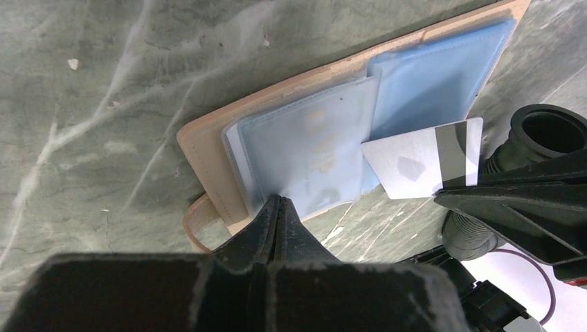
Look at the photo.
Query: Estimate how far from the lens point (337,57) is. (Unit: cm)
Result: 11.2
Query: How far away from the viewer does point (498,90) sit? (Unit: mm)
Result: 195
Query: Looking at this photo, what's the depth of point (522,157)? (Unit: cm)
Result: 21.9
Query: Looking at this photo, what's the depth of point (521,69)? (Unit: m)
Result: 0.190
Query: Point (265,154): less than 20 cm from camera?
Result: yes
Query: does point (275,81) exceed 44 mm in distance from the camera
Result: yes
